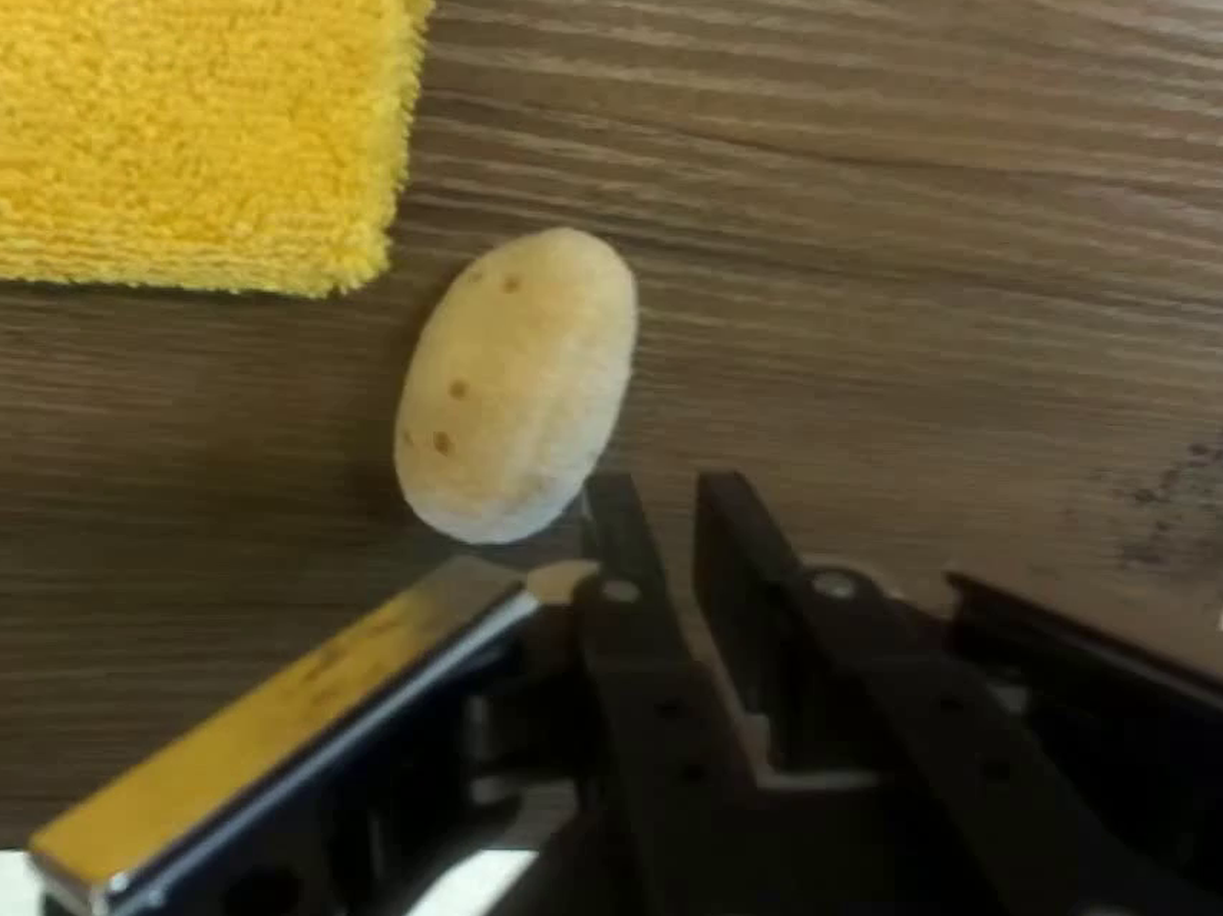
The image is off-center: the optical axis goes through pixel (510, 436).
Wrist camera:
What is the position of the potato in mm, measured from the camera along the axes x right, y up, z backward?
(2, 9, -187)

